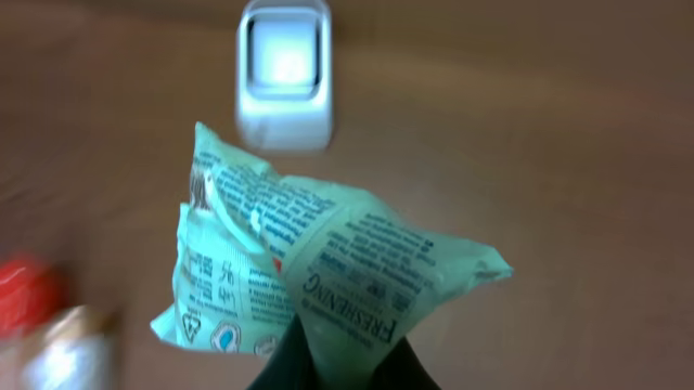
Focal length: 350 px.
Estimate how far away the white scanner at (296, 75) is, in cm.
33.5
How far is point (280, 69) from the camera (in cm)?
33.6
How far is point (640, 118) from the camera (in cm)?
38.8
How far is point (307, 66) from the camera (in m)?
0.34
